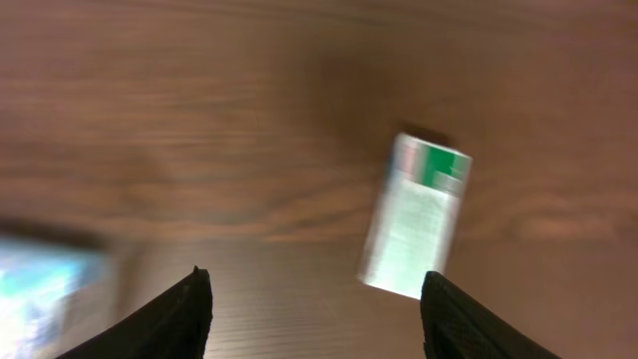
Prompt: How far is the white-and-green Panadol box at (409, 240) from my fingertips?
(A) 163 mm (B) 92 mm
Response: (A) 163 mm

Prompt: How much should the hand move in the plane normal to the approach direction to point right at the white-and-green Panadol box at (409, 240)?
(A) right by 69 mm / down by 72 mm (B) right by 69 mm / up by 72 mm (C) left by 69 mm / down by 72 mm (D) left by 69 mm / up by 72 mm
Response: (A) right by 69 mm / down by 72 mm

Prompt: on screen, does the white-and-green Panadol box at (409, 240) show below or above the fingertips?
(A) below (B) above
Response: (B) above

